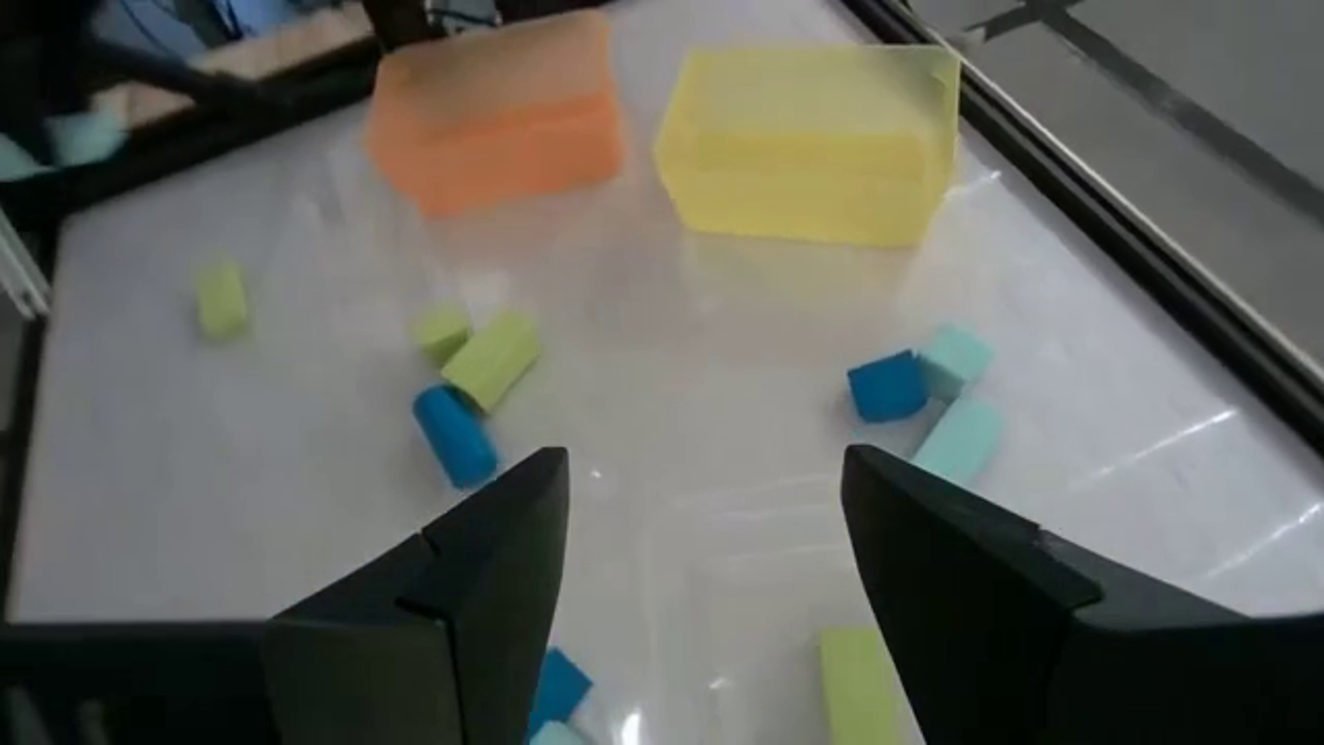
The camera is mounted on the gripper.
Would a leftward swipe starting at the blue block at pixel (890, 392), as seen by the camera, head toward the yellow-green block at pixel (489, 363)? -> yes
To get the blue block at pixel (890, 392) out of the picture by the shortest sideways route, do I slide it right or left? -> right
